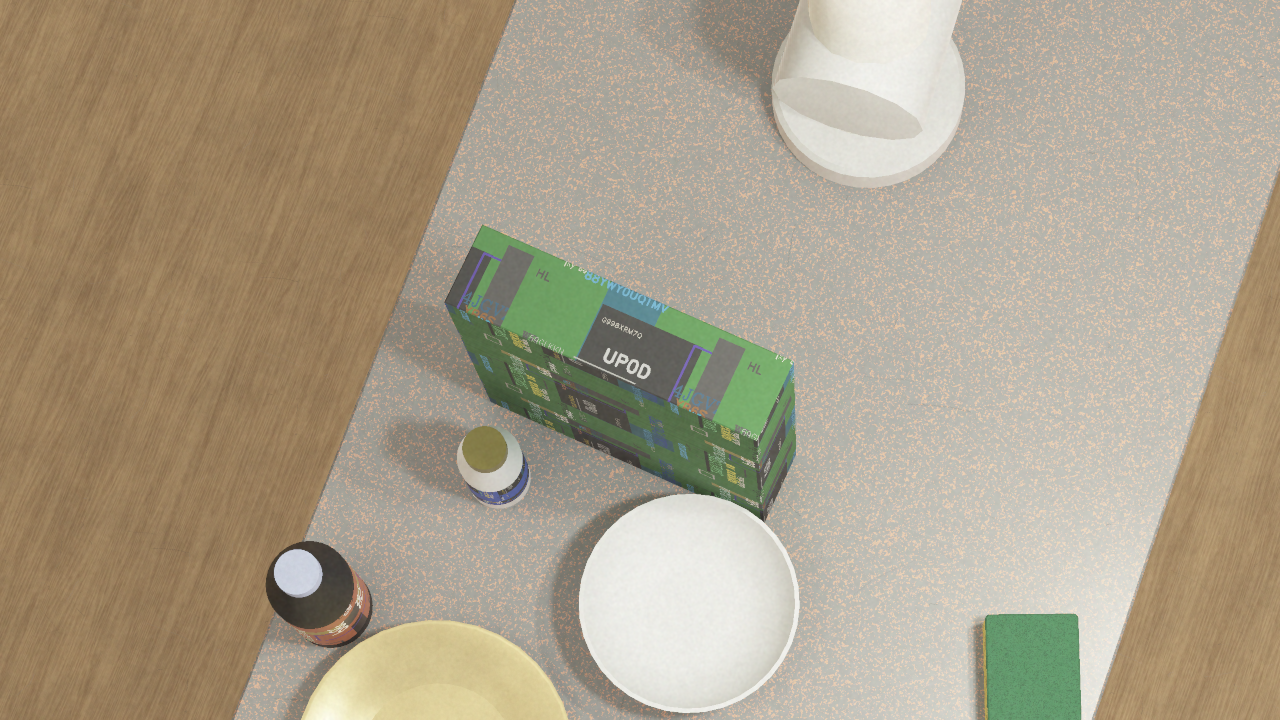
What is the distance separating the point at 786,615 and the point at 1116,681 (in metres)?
1.022

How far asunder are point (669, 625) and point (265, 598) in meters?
1.053

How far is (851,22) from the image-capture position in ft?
6.616

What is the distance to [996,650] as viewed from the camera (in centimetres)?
216.0

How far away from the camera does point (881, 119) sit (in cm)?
213.8

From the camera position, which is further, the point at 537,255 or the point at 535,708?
the point at 535,708

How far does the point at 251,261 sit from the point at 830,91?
1.269 meters

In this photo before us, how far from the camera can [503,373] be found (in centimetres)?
211.9

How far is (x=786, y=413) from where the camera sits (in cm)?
204.4

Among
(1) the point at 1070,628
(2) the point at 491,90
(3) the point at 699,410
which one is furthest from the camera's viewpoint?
(2) the point at 491,90

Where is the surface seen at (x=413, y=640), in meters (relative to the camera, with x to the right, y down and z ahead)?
(-0.158, 0.195, 2.202)

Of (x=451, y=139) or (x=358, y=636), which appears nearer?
(x=358, y=636)

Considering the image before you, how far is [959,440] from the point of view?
2233 millimetres

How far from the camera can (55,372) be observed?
127.89 inches

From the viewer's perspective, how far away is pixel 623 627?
220.5 centimetres

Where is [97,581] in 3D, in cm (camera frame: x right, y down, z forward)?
(-54.8, 22.4, 319.7)
